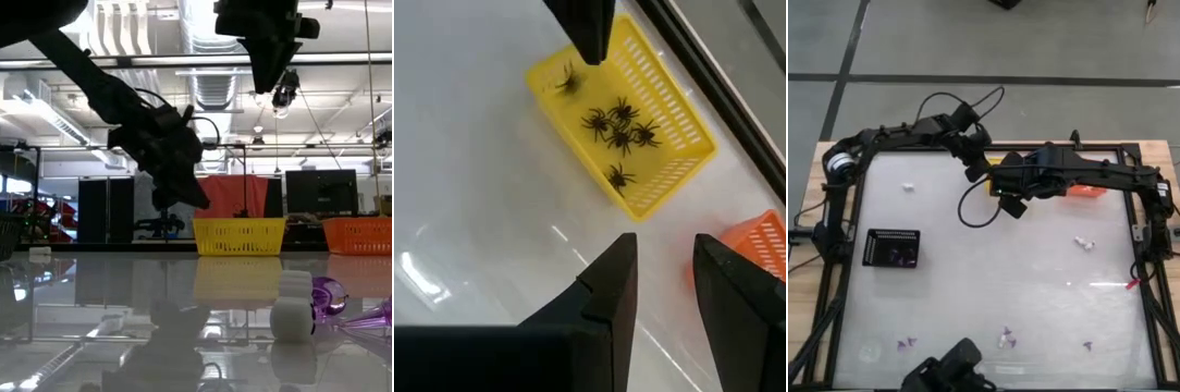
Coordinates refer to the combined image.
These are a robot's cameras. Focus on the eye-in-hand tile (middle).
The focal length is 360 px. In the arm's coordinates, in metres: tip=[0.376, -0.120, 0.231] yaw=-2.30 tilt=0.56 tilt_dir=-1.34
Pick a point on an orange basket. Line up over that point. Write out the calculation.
Orange basket: at (773, 251)
Spot straight below the gripper: (566, 238)
Gap right in the image ≈ 0.221 m
Gap up in the image ≈ -0.015 m
Image right, in the arm's axes = (cos(yaw), sin(yaw)) = (cos(-2.30), sin(-2.30)) = (-0.666, -0.746)
Image up, in the arm's axes = (-sin(yaw), cos(yaw)) = (0.746, -0.666)
Move = gap right × image right + gap up × image up = 0.221 × (-0.666, -0.746) + (-0.015) × (0.746, -0.666) = (-0.158, -0.155) m
New position = tip + move = (0.376, -0.120) + (-0.158, -0.155) = (0.218, -0.275) m
Length of the move = √((-0.158)² + (-0.155)²) = 0.221 m
Already lined up (within 0.02 m)? 0.221 ≥ 0.02, so no
